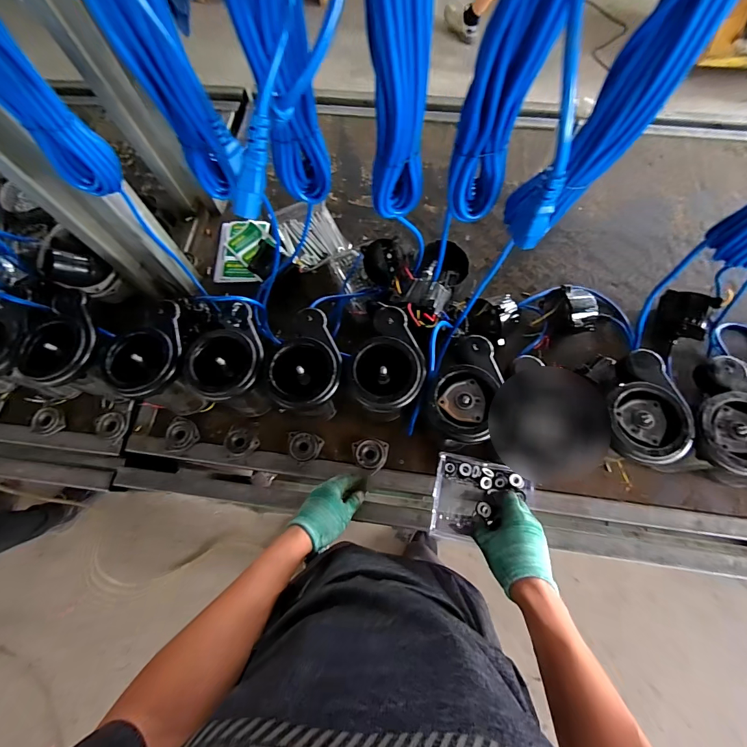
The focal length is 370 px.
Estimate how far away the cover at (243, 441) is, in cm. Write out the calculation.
Edge pixels: (223, 441), (259, 441)
Physical span ≈ 7.0 cm
Span in pixels = 259 - 223 = 36 px
Distance from the camera = focal length × physical span / span in pixels = 370 × 7.0 / 36 = 71.9 cm
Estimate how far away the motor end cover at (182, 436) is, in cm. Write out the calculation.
Edge pixels: (165, 435), (200, 435)
Physical span ≈ 6.9 cm
Span in pixels = 200 - 165 = 35 px
Distance from the camera = focal length × physical span / span in pixels = 370 × 6.9 / 35 = 72.9 cm
